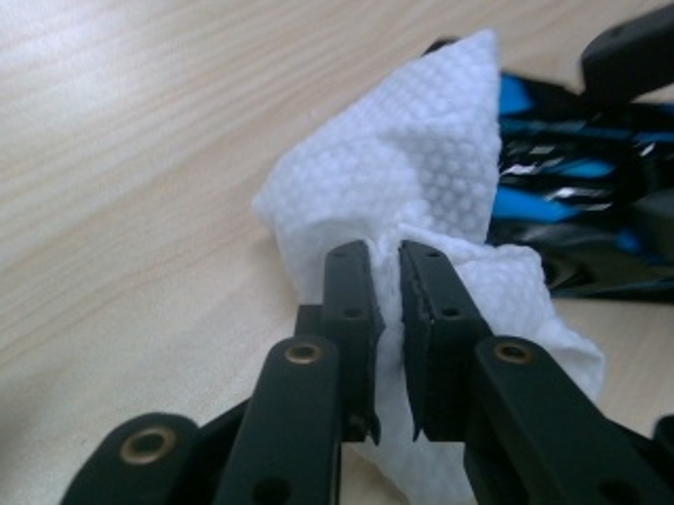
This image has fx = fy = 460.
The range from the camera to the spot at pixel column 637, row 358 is 5.0 inches.
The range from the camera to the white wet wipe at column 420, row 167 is 3.8 inches.
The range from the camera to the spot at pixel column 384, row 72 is 6.8 inches.
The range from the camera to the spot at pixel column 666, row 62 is 5.0 inches.
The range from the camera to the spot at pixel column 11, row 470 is 3.7 inches.
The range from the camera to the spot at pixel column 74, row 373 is 4.1 inches.
